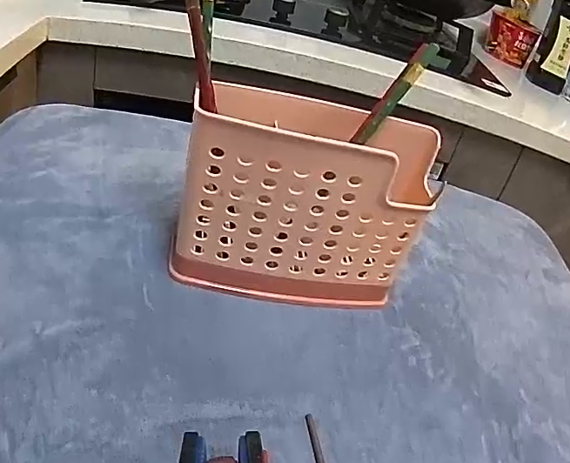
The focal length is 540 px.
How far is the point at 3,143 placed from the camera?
0.51 metres

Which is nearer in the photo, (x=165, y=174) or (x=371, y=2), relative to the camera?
(x=165, y=174)

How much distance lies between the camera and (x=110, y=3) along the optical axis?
800 mm

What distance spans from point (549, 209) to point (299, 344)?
73.8 centimetres

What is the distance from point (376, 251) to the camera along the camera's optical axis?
0.41m

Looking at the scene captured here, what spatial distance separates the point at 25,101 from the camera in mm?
726

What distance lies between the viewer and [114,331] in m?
0.35

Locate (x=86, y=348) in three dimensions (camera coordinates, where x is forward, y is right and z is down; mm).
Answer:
(336, -133, 77)

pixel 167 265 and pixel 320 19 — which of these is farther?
pixel 320 19

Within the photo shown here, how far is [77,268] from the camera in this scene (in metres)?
0.39

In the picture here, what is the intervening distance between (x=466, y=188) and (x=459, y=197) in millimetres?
272

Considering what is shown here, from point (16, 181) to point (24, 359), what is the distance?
21.5 cm

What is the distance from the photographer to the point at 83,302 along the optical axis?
1.206 ft

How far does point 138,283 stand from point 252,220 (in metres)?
0.10

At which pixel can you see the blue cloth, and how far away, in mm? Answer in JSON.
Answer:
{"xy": [10, 369], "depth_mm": 305}

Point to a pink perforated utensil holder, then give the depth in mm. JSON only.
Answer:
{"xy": [298, 204], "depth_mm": 370}

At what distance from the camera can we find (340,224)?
1.263 ft

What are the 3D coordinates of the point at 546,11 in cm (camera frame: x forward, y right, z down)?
(123.3, 70.6, -60.5)

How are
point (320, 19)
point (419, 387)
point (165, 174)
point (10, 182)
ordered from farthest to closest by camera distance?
point (320, 19), point (165, 174), point (10, 182), point (419, 387)
